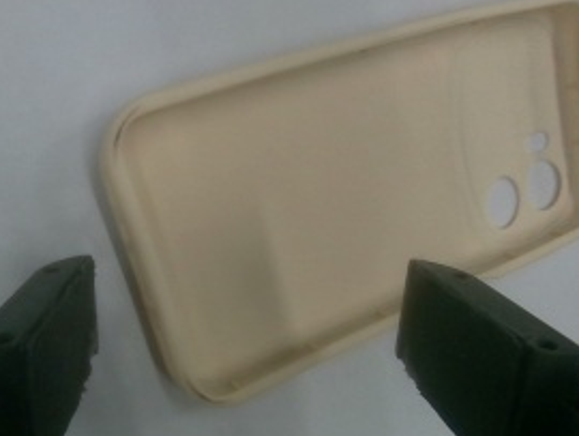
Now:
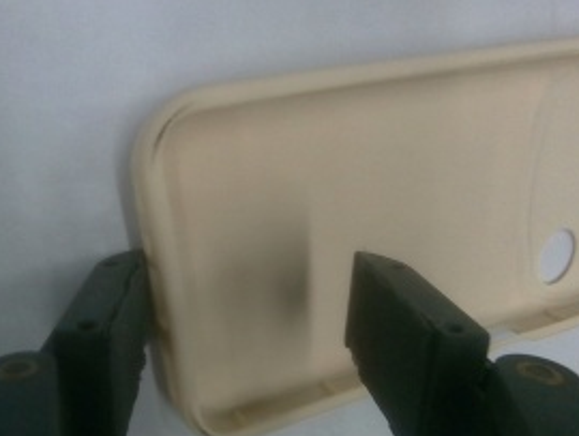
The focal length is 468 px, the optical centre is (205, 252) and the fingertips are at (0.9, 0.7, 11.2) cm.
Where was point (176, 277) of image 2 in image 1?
[154, 257]
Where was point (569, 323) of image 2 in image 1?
[524, 259]
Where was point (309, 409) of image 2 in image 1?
[299, 365]
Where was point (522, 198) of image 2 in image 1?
[456, 154]
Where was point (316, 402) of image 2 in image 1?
[303, 359]
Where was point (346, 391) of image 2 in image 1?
[326, 347]
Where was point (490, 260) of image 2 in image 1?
[440, 214]
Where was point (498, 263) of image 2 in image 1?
[449, 215]
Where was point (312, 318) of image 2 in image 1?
[284, 289]
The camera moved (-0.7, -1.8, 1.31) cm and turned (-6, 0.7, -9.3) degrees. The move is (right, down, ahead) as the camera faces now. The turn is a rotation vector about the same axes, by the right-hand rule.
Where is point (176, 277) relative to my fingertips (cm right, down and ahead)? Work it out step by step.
Same point in image 1: (154, 257)
Lens distortion: small
Corrected for the turn = (154, 257) rotated by (6, -0.7, 9.3) degrees = (152, 199)
Disparity in y = 199 - 277 = -78 px
Pixels from centre = 199 - 252 = -53 px
Depth = (focal length · move down - pixels from centre · move ahead) / disparity = (468 · (-1.8) - (-53) · 1.31) / (-78) = (-842.4 - (-69.43)) / (-78) = -772.97 / (-78) = 9.9 cm
Right of the camera = (x - centre x) · depth / focal length = (176 - 205) · 9.9 / 468 = -0.6 cm
Down from the camera = (y - centre y) · depth / focal length = (277 - 252) · 9.9 / 468 = 0.5 cm
From the fingertips = (right, down, depth) - fingertips = (-0.6, 0.5, 9.9) - (0.9, 0.7, 11.2) = (-1.5, -0.2, -1.3) cm
Between the fingers? yes
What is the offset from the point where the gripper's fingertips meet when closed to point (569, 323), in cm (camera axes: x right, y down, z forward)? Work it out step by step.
Same point in image 1: (524, 259)
Lens distortion: small
Corrected for the turn = (524, 259) rotated by (6, -0.7, 9.3) degrees = (514, 261)
Disparity in y = 261 - 323 = -62 px
Pixels from centre = 261 - 252 = 9 px
Depth = (focal length · move down - pixels from centre · move ahead) / disparity = (468 · (-1.8) - 9 · 1.31) / (-62) = (-842.4 - 11.79) / (-62) = -854.19 / (-62) = 13.8 cm
Right of the camera ≈ 10.9 cm
Down from the camera ≈ 2.1 cm
From the fingertips = (right, down, depth) - fingertips = (10.9, 2.1, 13.8) - (0.9, 0.7, 11.2) = (10.0, 1.4, 2.6) cm
Between the fingers? no
